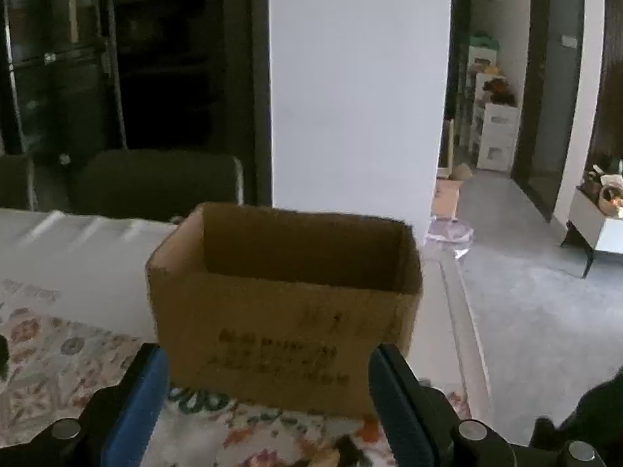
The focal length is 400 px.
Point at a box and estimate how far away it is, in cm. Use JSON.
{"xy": [275, 309], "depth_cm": 31.7}
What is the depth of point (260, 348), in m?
0.342
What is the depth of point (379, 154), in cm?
134.8
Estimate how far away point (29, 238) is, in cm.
70.3
